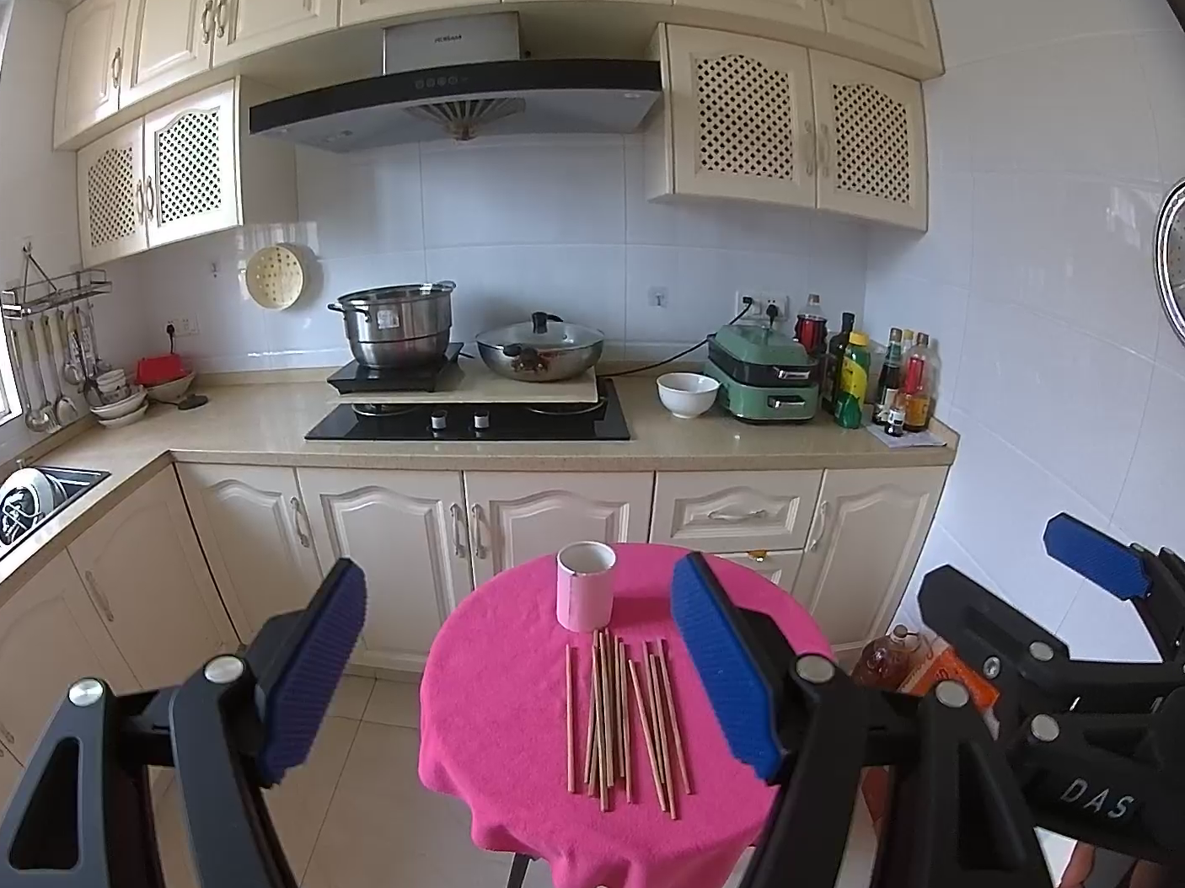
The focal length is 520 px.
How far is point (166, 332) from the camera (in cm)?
165.4
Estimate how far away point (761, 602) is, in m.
0.722
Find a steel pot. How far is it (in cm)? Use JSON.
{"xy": [399, 327], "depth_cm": 120.1}
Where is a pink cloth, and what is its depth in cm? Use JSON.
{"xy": [504, 719], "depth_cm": 56.2}
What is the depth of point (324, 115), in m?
0.902
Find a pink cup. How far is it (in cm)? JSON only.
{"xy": [586, 585], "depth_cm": 67.0}
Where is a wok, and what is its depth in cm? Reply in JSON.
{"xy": [542, 352], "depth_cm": 114.8}
